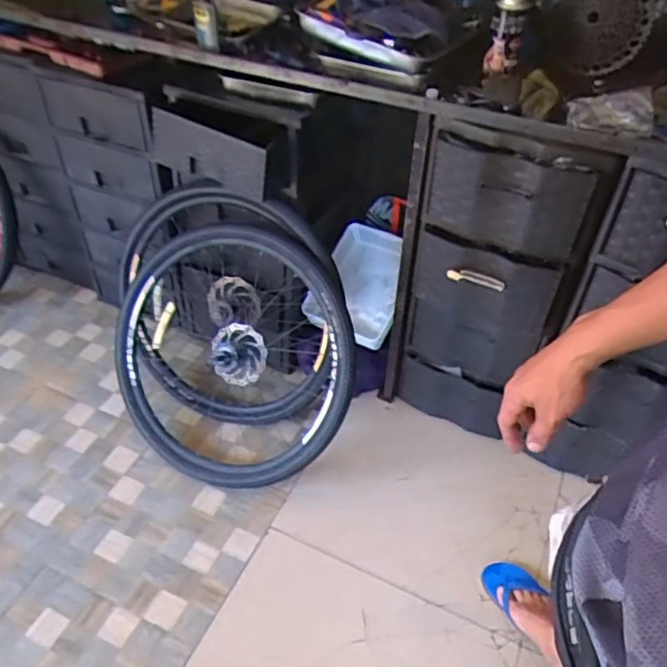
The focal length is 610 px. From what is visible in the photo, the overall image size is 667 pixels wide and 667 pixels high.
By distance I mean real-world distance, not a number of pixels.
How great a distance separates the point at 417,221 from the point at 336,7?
0.44 meters

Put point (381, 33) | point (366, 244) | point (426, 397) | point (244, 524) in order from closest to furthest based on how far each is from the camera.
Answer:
point (381, 33)
point (244, 524)
point (426, 397)
point (366, 244)

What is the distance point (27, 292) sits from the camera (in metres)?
2.04

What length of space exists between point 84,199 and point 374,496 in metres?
1.16

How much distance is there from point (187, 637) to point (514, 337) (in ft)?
3.10

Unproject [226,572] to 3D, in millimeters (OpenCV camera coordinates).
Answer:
(-241, 540, 1377)

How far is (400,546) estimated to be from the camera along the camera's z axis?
57.07 inches

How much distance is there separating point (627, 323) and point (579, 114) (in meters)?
0.66

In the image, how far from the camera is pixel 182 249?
148.3 centimetres

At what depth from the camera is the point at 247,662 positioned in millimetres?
1228

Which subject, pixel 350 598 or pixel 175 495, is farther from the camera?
pixel 175 495

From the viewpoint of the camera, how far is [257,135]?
4.596 ft

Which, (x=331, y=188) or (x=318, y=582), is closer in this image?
(x=318, y=582)

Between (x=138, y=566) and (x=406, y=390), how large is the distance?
79.3 centimetres

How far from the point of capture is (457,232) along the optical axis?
1273mm

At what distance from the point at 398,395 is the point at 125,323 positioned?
2.481 ft

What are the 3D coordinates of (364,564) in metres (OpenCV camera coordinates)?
(0.071, 0.533, 1.412)

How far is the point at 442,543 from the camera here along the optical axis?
145.3cm

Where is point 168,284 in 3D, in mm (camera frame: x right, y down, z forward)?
(-427, -127, 1588)

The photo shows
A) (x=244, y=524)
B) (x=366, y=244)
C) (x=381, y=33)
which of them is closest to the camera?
(x=381, y=33)

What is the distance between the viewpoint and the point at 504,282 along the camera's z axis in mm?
1262

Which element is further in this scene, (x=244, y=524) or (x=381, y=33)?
(x=244, y=524)

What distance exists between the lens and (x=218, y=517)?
1471 mm
